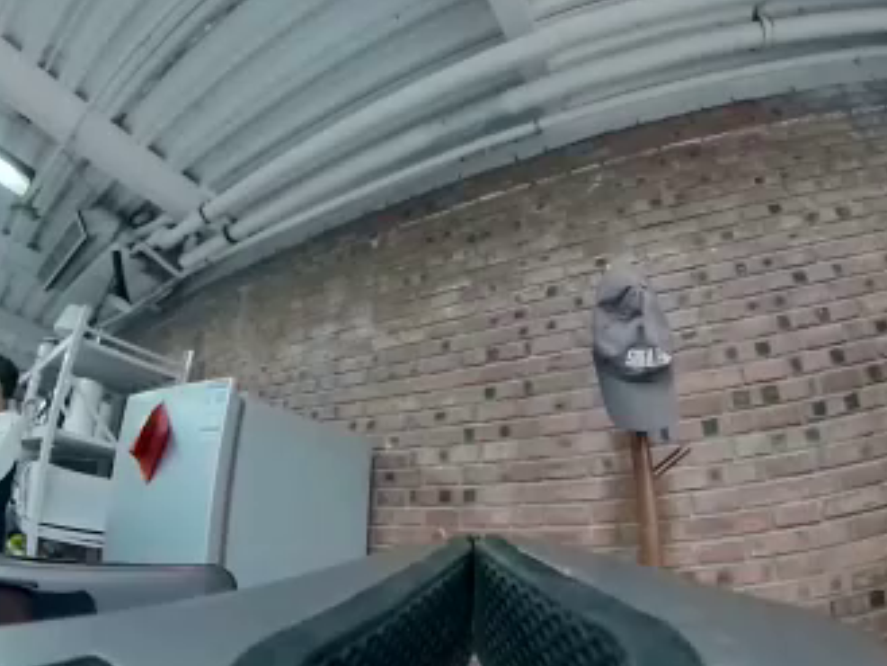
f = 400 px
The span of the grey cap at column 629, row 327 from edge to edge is 4.8 inches.
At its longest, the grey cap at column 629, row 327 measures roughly 10.6 inches.
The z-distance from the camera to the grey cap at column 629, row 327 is 24.2 inches.
